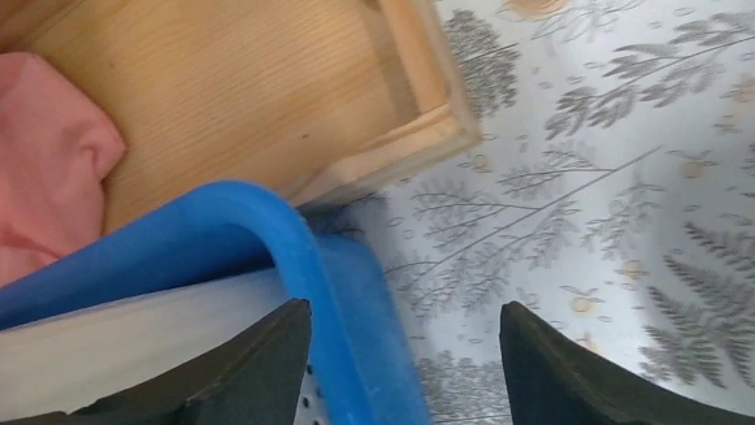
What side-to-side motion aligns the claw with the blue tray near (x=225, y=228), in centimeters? left by 7.5 cm
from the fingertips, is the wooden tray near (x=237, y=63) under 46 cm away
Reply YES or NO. YES
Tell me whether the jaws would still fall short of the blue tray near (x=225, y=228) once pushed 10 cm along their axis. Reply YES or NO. NO
